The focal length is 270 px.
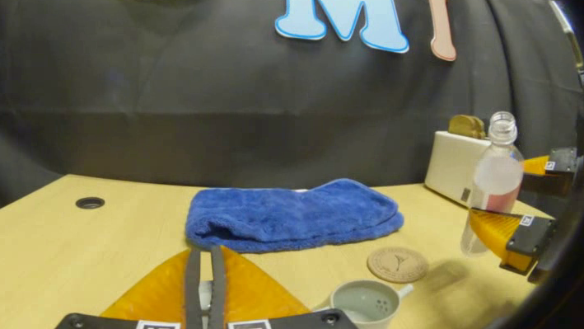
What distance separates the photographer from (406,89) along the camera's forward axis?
64.6 centimetres

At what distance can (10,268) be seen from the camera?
15.0cm

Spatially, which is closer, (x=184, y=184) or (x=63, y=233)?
(x=63, y=233)

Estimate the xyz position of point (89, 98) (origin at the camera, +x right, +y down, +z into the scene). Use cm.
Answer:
(-43.6, -16.0, 43.4)

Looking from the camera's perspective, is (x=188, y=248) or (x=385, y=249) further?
(x=385, y=249)

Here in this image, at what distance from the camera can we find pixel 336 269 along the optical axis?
1.082ft

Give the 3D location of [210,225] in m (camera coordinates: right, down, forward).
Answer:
(-0.110, 0.101, 0.354)

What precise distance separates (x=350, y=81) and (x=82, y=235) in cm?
64.6

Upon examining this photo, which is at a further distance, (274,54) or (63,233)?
(274,54)

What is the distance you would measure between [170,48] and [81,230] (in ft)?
1.47

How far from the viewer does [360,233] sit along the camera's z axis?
0.40m

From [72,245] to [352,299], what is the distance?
35.1 centimetres

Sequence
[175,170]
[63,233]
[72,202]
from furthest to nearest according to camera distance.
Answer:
1. [175,170]
2. [72,202]
3. [63,233]

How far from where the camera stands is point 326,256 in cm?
35.9

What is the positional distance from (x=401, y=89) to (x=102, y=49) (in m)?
0.75

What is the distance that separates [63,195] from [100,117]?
8.67 inches

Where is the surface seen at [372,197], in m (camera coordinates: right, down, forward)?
(0.158, 0.073, 0.490)

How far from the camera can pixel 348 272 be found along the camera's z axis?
12.72 inches

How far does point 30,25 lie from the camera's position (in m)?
0.29

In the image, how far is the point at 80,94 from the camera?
0.42 meters

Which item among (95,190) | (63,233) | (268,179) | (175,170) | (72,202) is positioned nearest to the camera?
(63,233)

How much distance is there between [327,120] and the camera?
61.5 centimetres

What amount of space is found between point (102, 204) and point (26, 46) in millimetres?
478
